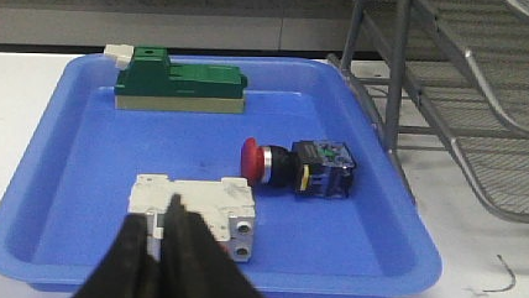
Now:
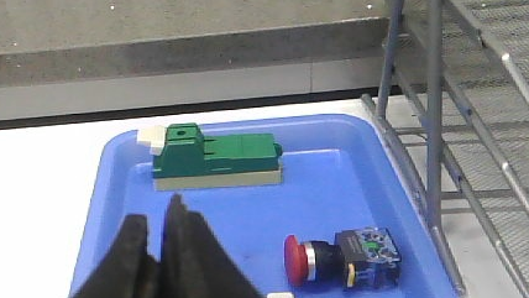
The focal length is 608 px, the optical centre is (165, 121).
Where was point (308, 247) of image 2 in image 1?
[265, 150]
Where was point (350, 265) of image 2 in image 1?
[305, 166]
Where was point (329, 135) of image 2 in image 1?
[294, 77]
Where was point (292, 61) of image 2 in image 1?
[264, 12]
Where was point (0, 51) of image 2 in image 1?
out of view
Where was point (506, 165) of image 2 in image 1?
[468, 52]
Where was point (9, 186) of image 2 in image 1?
out of view
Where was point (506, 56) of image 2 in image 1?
out of view
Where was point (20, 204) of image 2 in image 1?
out of view
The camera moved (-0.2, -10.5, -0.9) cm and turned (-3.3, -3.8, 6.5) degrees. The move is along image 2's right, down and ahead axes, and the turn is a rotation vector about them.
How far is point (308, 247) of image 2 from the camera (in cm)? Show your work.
Match in image 1: (265, 150)
Lens distortion: small
Corrected for the turn = (265, 150) rotated by (3.3, 3.8, -6.5) degrees = (307, 101)
Shift in y = 101 - 247 = -146 px
Pixels from centre = 101 - 121 = -20 px
Depth = (focal length * move down - pixels from centre * move ahead) / shift = (608 * (-10.5) - (-20) * (-0.9)) / (-146) = (-6384 - 18) / (-146) = -6402 / (-146) = 43.8 cm
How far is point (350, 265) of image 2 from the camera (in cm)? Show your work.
Match in image 1: (305, 166)
Lens distortion: small
Corrected for the turn = (305, 166) rotated by (3.3, 3.8, -6.5) degrees = (350, 113)
Shift in y = 113 - 265 = -152 px
Pixels from centre = 113 - 121 = -8 px
Depth = (focal length * move down - pixels from centre * move ahead) / shift = (608 * (-10.5) - (-8) * (-0.9)) / (-152) = (-6384 - 7.2) / (-152) = -6391.2 / (-152) = 42.0 cm
